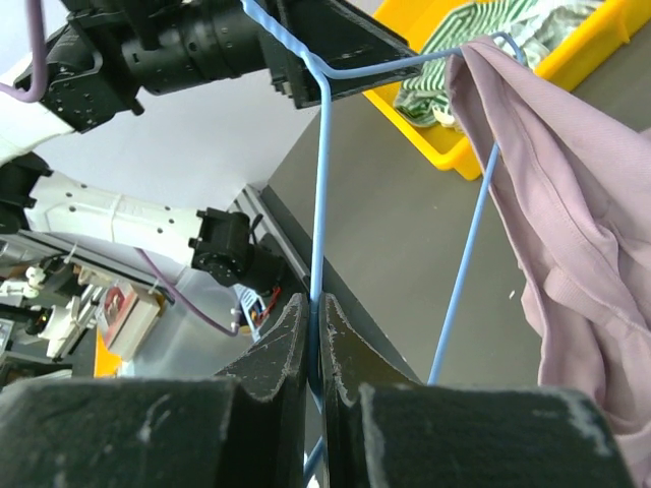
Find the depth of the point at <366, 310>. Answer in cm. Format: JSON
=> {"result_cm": 47.2}
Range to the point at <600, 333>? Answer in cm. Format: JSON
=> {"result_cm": 26.8}
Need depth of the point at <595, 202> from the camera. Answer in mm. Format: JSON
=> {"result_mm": 273}
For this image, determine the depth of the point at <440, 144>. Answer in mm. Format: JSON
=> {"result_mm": 494}
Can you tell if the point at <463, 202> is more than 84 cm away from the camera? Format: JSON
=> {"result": false}
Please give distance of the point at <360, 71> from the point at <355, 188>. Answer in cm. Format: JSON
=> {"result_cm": 34.0}
